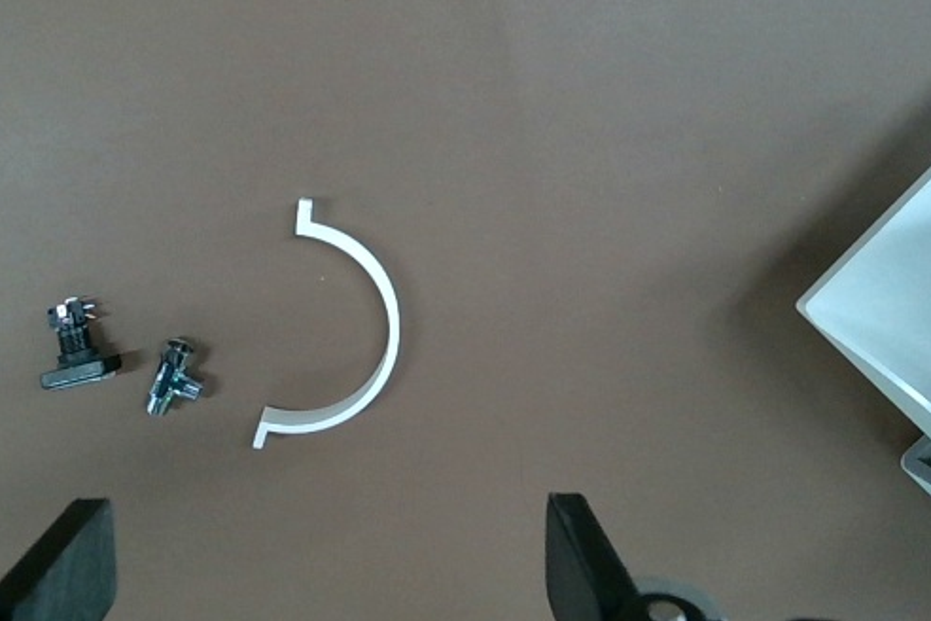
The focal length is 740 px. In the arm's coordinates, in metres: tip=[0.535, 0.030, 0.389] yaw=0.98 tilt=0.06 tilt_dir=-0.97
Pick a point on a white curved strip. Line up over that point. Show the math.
White curved strip: pixel (275, 421)
Where the gripper would land: (378, 242)
Error right in the picture ≈ -0.084 m
Error up in the picture ≈ -0.136 m
Picture right, in the arm's axes = (cos(yaw), sin(yaw)) = (cos(0.98), sin(0.98)) = (0.557, 0.830)
Picture up, in the arm's axes = (-sin(yaw), cos(yaw)) = (-0.830, 0.557)
Move = error right × picture right + error up × picture up = -0.084 × (0.557, 0.830) + (-0.136) × (-0.830, 0.557) = (0.066, -0.145) m
Goal = tip + move = (0.535, 0.030) + (0.066, -0.145) = (0.601, -0.115) m
Length of the move = √(0.066² + (-0.145)²) = 0.159 m
Lined up already (within 0.02 m)? 0.159 ≥ 0.02, so no
